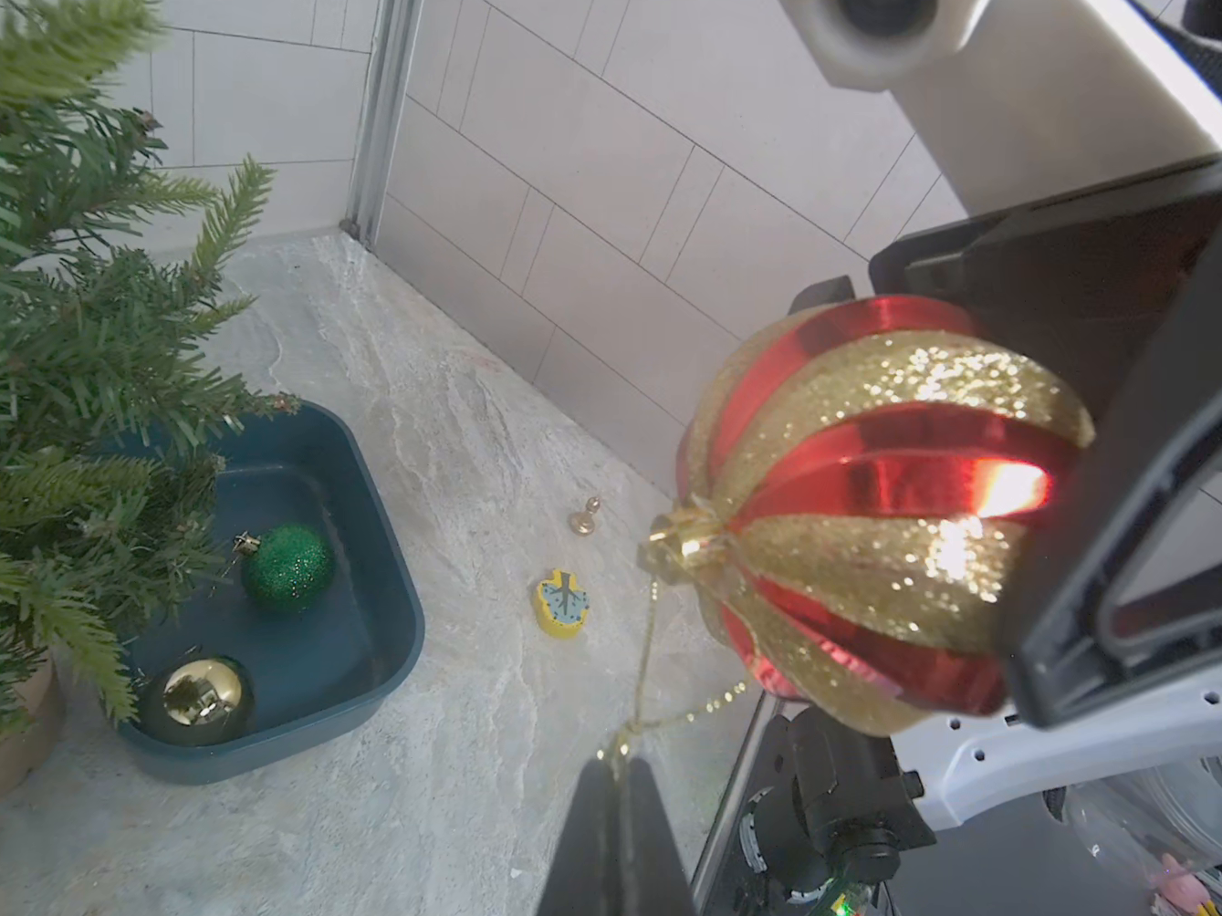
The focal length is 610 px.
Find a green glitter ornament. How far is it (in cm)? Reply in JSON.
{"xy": [287, 569], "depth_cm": 40.0}
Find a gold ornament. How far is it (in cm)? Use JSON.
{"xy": [202, 695], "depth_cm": 33.0}
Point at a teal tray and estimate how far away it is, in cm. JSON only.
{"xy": [374, 612], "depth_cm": 43.8}
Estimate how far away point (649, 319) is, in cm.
70.9
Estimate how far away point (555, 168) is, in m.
0.693
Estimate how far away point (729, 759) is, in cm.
49.5
